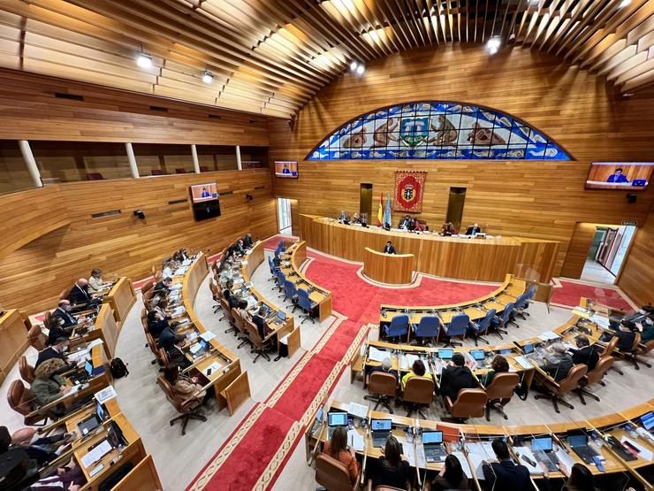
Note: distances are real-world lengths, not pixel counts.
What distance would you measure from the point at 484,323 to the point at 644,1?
6.70 metres

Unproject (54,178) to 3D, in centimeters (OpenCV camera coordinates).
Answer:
(-816, -201, 788)

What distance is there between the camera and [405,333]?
587 cm

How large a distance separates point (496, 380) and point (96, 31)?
1028cm

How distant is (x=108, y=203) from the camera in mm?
8469

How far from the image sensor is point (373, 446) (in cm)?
322

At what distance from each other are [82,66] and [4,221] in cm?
401

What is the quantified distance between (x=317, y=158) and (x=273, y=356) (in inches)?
404

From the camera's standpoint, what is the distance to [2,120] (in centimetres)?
623

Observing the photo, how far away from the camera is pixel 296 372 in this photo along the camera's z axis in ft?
17.6

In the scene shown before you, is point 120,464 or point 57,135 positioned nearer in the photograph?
point 120,464

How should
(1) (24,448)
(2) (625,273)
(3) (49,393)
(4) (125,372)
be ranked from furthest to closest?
(2) (625,273)
(4) (125,372)
(3) (49,393)
(1) (24,448)

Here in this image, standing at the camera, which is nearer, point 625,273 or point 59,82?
point 59,82

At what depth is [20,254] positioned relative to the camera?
705 centimetres

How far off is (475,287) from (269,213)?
36.3 feet

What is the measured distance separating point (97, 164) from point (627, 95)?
16742 mm

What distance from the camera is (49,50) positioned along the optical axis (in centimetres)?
579

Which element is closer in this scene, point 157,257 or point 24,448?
point 24,448

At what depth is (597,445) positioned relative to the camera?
3.18m

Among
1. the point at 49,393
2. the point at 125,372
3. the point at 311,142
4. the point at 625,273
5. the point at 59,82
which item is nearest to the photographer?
the point at 49,393

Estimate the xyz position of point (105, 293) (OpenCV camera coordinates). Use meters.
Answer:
(-5.85, 1.26, 6.95)

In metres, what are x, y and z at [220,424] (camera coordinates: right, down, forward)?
(-1.73, 2.91, 4.29)

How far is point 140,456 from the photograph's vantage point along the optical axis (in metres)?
3.30
